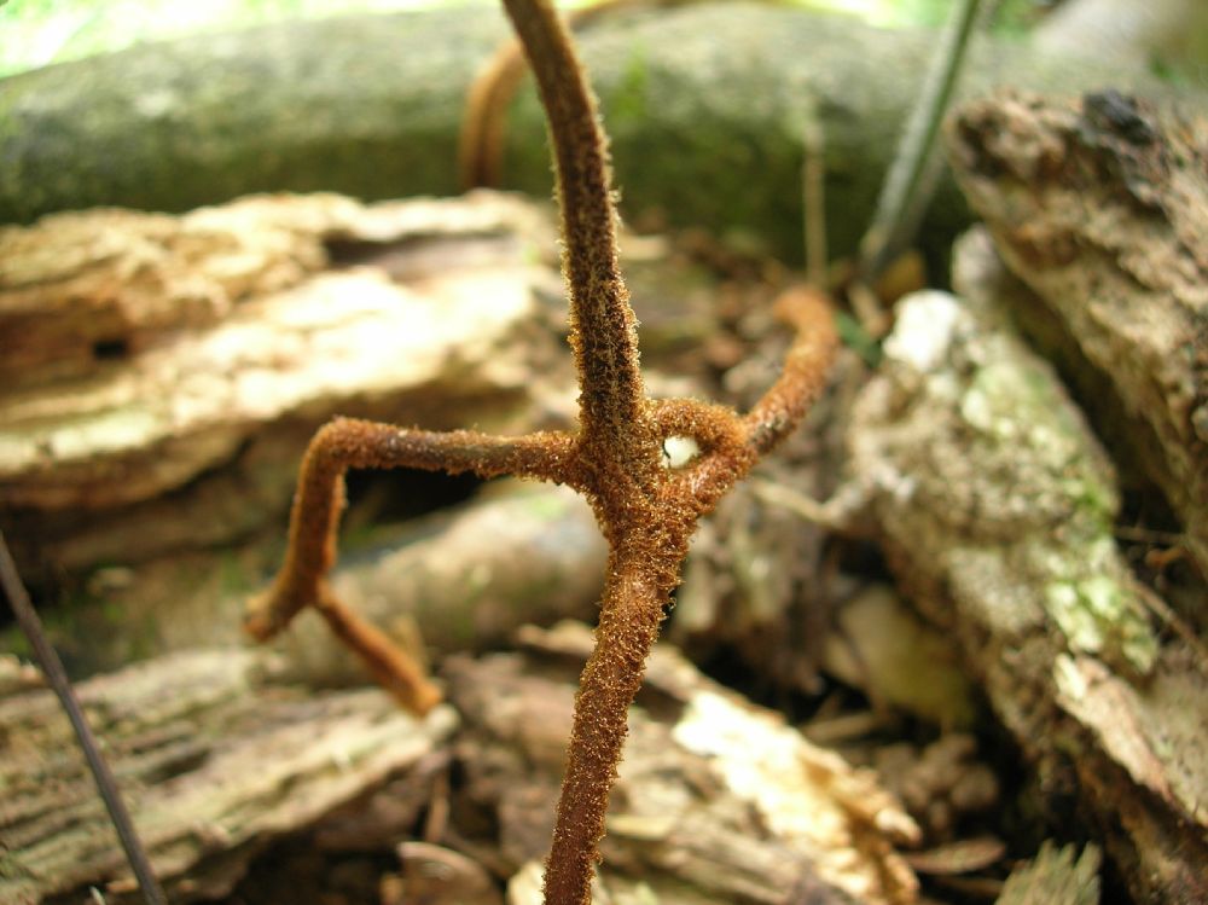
the thin stem branch at (382, 454) depth:
8 cm.
